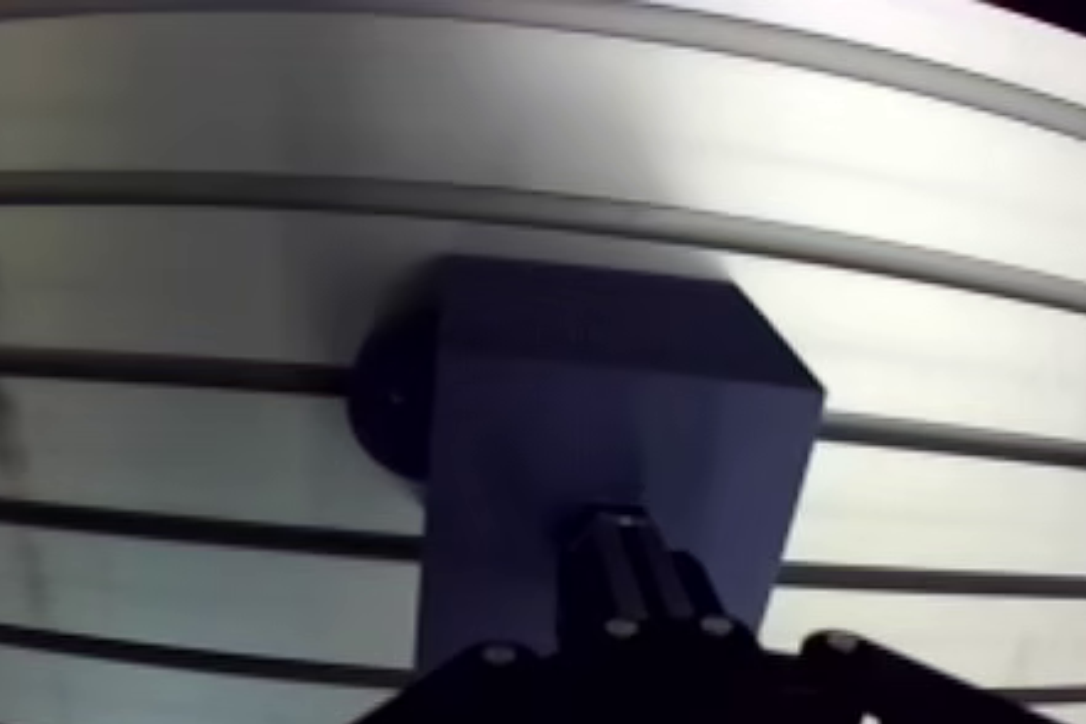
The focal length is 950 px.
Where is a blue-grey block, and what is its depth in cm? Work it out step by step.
Pixel: (626, 392)
Edge pixels: (429, 462), (803, 468)
Apparent size = sqrt((803 - 429)^2 + (468 - 462)^2) = 374 px
Real size ≈ 7.3 cm
Distance from the camera = focal length * real size / apparent size = 950 * 7.3 / 374 = 18.5 cm
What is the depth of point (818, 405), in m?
0.172
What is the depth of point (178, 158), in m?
0.218
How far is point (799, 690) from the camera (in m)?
0.115
